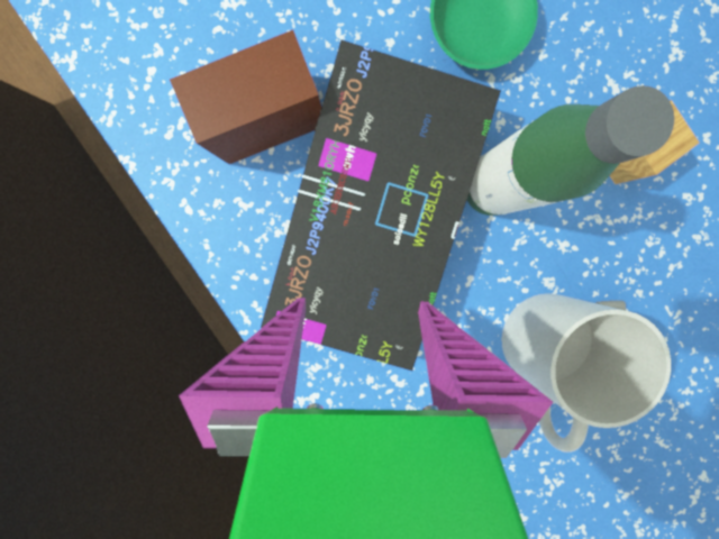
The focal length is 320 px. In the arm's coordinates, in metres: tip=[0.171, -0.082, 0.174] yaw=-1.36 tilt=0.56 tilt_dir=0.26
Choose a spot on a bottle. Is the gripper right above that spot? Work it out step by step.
Bottle: at (570, 151)
Going straight down, the gripper lands at: (360, 283)
Gap right in the picture ~ 0.103 m
Gap up in the picture ~ 0.081 m
Picture right, in the arm's axes = (cos(yaw), sin(yaw)) = (cos(-1.36), sin(-1.36)) = (0.209, -0.978)
Picture up, in the arm's axes = (-sin(yaw), cos(yaw)) = (0.978, 0.209)
Move = gap right * picture right + gap up * picture up = 0.103 * (0.209, -0.978) + 0.081 * (0.978, 0.209) = (0.101, -0.084) m
Target = tip + move = (0.171, -0.082) + (0.101, -0.084) = (0.272, -0.166) m
Distance to move = sqrt(0.101**2 + (-0.084)**2) = 0.131 m
Lined up (within 0.02 m)? 0.131 >= 0.02, so no
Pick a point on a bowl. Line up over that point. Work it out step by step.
Bowl: at (483, 29)
Going straight down, the gripper lands at: (360, 283)
Gap right in the picture ~ 0.099 m
Gap up in the picture ~ 0.219 m
Picture right, in the arm's axes = (cos(yaw), sin(yaw)) = (cos(-1.36), sin(-1.36)) = (0.209, -0.978)
Picture up, in the arm's axes = (-sin(yaw), cos(yaw)) = (0.978, 0.209)
Move = gap right * picture right + gap up * picture up = 0.099 * (0.209, -0.978) + 0.219 * (0.978, 0.209) = (0.235, -0.051) m
Target = tip + move = (0.171, -0.082) + (0.235, -0.051) = (0.406, -0.133) m
Distance to move = sqrt(0.235**2 + (-0.051)**2) = 0.240 m
Lined up before the move (within 0.02 m)? 0.240 >= 0.02, so no
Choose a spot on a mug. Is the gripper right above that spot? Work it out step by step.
Mug: at (590, 363)
Going straight down, the gripper lands at: (360, 283)
Gap right in the picture ~ 0.213 m
Gap up in the picture ~ -0.069 m
Picture right, in the arm's axes = (cos(yaw), sin(yaw)) = (cos(-1.36), sin(-1.36)) = (0.209, -0.978)
Picture up, in the arm's axes = (-sin(yaw), cos(yaw)) = (0.978, 0.209)
Move = gap right * picture right + gap up * picture up = 0.213 * (0.209, -0.978) + (-0.069) * (0.978, 0.209) = (-0.023, -0.223) m
Target = tip + move = (0.171, -0.082) + (-0.023, -0.223) = (0.148, -0.305) m
Distance to move = sqrt((-0.023)**2 + (-0.223)**2) = 0.224 m
Lined up (within 0.02 m)? 0.224 >= 0.02, so no
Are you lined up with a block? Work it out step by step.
Block: at (249, 99)
Going straight down, the gripper lands at: (360, 283)
Gap right in the picture ~ -0.082 m
Gap up in the picture ~ 0.129 m
Picture right, in the arm's axes = (cos(yaw), sin(yaw)) = (cos(-1.36), sin(-1.36)) = (0.209, -0.978)
Picture up, in the arm's axes = (-sin(yaw), cos(yaw)) = (0.978, 0.209)
Move = gap right * picture right + gap up * picture up = -0.082 * (0.209, -0.978) + 0.129 * (0.978, 0.209) = (0.109, 0.107) m
Target = tip + move = (0.171, -0.082) + (0.109, 0.107) = (0.280, 0.025) m
Distance to move = sqrt(0.109**2 + 0.107**2) = 0.153 m
Lined up (within 0.02 m)? 0.153 >= 0.02, so no
